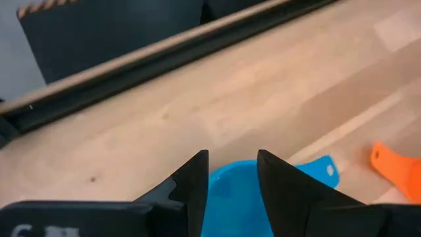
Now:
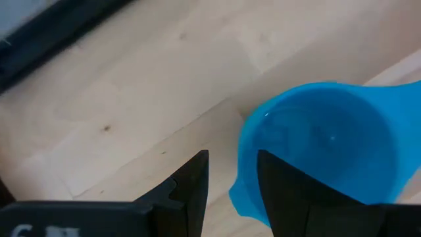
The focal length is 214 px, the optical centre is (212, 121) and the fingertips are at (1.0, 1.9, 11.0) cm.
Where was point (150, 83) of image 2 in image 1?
[135, 147]
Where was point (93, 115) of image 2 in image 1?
[83, 168]
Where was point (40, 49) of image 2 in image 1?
[53, 114]
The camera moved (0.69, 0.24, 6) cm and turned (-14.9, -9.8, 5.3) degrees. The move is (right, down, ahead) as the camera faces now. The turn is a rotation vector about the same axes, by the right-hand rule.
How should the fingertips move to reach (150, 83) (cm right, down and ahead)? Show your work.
In image 1: (135, 147)
Lens distortion: small
Corrected for the turn = (135, 147) rotated by (14.9, 9.8, -5.3) degrees = (175, 96)
Shift in x = 175 - 150 = 25 px
Pixels from centre = 175 - 212 = -37 px
Depth = (focal length · move right - pixels from centre · move ahead) / shift = (214 · 0.69 - (-37) · 6) / 25 = (147.66 - (-222)) / 25 = 369.66 / 25 = 14.8 cm
Right of the camera = (x - centre x) · depth / focal length = (150 - 212) · 14.8 / 214 = -4.3 cm
Down from the camera = (y - centre y) · depth / focal length = (83 - 121) · 14.8 / 214 = -2.6 cm
From the fingertips = (right, down, depth) - fingertips = (-4.3, -2.6, 14.8) - (1.0, 1.9, 11.0) = (-5.3, -4.5, 3.8) cm
Between the fingers? no
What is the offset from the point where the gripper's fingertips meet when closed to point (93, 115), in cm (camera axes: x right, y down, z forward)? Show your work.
In image 1: (83, 168)
Lens distortion: small
Corrected for the turn = (83, 168) rotated by (14.9, 9.8, -5.3) degrees = (133, 119)
Shift in x = 133 - 93 = 40 px
Pixels from centre = 133 - 212 = -79 px
Depth = (focal length · move right - pixels from centre · move ahead) / shift = (214 · 0.69 - (-79) · 6) / 40 = (147.66 - (-474)) / 40 = 621.66 / 40 = 15.5 cm
Right of the camera = (x - centre x) · depth / focal length = (93 - 212) · 15.5 / 214 = -8.6 cm
Down from the camera = (y - centre y) · depth / focal length = (115 - 121) · 15.5 / 214 = -0.4 cm
From the fingertips = (right, down, depth) - fingertips = (-8.6, -0.4, 15.5) - (1.0, 1.9, 11.0) = (-9.6, -2.3, 4.5) cm
Between the fingers? no
